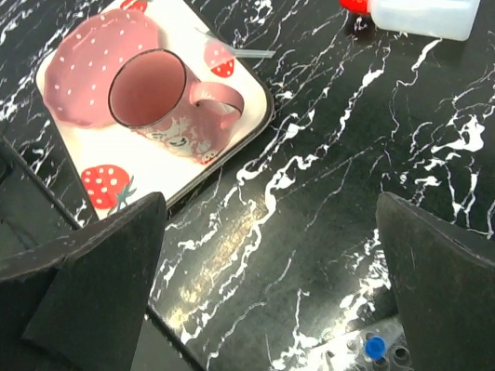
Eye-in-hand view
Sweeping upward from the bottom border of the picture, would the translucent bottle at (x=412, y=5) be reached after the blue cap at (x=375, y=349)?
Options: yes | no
yes
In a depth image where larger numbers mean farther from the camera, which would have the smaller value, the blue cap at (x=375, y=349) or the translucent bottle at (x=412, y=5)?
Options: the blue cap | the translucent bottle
the blue cap
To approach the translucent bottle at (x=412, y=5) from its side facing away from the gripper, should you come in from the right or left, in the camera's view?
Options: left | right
right
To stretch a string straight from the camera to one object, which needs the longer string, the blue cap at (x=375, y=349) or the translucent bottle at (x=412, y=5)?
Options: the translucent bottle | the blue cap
the translucent bottle
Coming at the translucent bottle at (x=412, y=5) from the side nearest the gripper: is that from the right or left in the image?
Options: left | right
left
